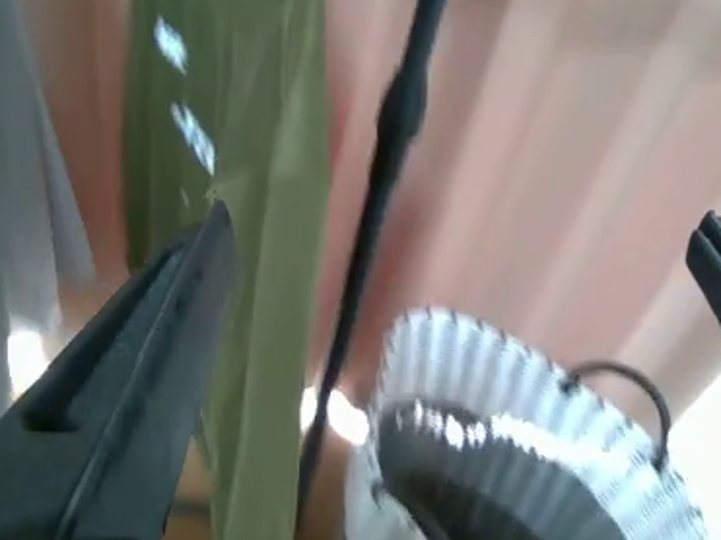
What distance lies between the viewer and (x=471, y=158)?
2.818 ft

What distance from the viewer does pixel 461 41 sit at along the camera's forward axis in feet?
2.44

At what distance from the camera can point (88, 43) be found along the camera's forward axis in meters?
0.71

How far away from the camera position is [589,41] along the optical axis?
752mm

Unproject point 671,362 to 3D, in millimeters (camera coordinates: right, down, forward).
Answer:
(565, 168, 1115)

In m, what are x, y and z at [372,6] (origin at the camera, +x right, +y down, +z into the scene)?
(0.013, -0.295, 0.707)

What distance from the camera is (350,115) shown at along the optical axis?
0.81 meters

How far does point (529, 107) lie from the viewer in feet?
2.65

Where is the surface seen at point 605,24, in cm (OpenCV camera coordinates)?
(29.5, -29.7, 73.9)

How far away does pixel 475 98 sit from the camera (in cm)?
79.6

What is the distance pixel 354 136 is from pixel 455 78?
0.492 feet

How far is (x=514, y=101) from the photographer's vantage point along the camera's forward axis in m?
0.80

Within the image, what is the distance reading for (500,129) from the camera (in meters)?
0.83
